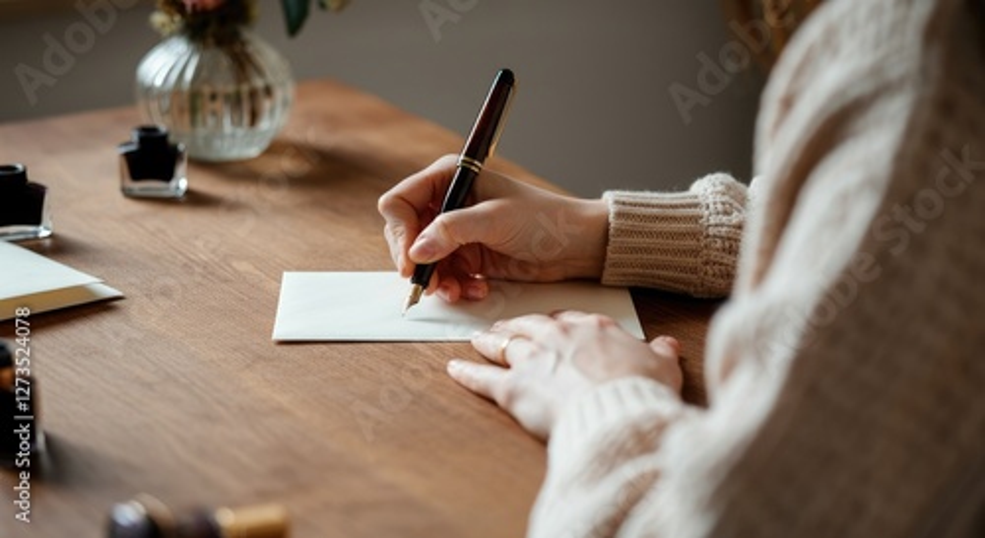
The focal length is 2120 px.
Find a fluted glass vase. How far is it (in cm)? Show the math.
Location: (215, 93)
Opposite edges: (136, 79), (290, 107)
Size in the image = √((290 − 136)² + (107 − 79)²) = 157 px
Actual size ≈ 10.8 cm
Depth = focal length × actual size ÷ size in the image = 2120 × 10.8 ÷ 157 = 145.8 cm
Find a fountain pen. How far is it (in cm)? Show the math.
Location: (469, 164)
Opposite edges: (406, 312), (511, 71)
Size in the image = √((511 − 406)² + (312 − 71)²) = 263 px
Actual size ≈ 15.4 cm
Depth = focal length × actual size ÷ size in the image = 2120 × 15.4 ÷ 263 = 124.1 cm
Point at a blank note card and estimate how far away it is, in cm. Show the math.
Location: (428, 316)
Opposite edges: (278, 308), (633, 308)
Size in the image = 633 − 278 = 355 px
Actual size ≈ 20.0 cm
Depth = focal length × actual size ÷ size in the image = 2120 × 20.0 ÷ 355 = 119.4 cm
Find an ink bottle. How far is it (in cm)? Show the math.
Location: (152, 164)
Opposite edges: (134, 129), (170, 196)
Size in the image = √((170 − 134)² + (196 − 129)²) = 76 px
Actual size ≈ 4.9 cm
Depth = focal length × actual size ÷ size in the image = 2120 × 4.9 ÷ 76 = 136.7 cm
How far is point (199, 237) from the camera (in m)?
1.303
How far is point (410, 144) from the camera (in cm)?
151.5
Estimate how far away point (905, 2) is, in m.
0.878
